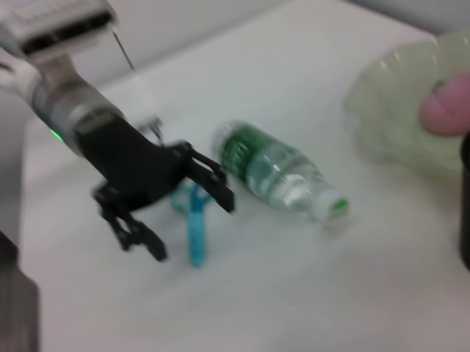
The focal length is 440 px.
Quick check: how far is the scissors @ x=194, y=237 from the bottle @ x=279, y=172?
Answer:
110 millimetres
is the bottle thinner than 37 millimetres across
Reply YES or NO.
Answer:
NO
Along the viewing direction, how far away is the scissors?
Answer:
448 millimetres
From where this photo was taken, how far away is the bottle?
Answer:
418 millimetres
